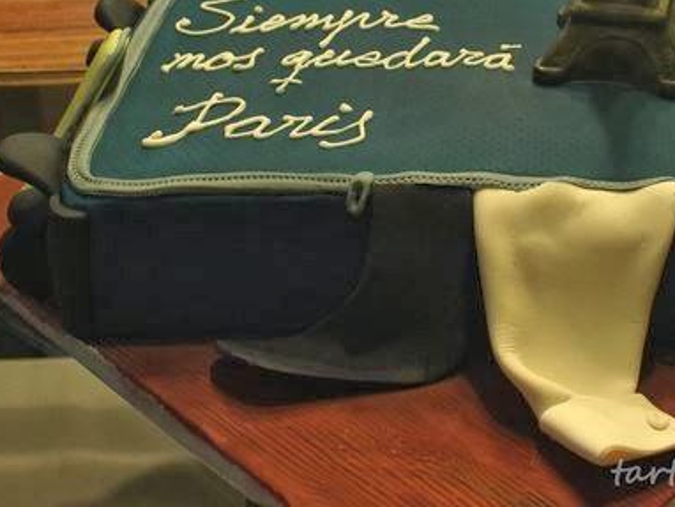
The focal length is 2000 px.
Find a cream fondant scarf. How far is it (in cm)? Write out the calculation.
Position in the image: (580, 310)
Endpoints: (552, 182), (612, 461)
Span in the image = sqrt((612 - 552)^2 + (461 - 182)^2) = 285 px
True span: about 12.3 cm
Depth = focal length * true span / span in the image = 2000 * 12.3 / 285 = 86.3 cm
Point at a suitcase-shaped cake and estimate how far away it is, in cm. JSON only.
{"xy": [430, 163], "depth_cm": 88.1}
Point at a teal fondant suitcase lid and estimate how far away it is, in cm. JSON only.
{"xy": [417, 92], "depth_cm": 92.8}
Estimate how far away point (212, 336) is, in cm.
90.2
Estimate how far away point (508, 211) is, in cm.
86.3
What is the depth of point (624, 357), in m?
0.861
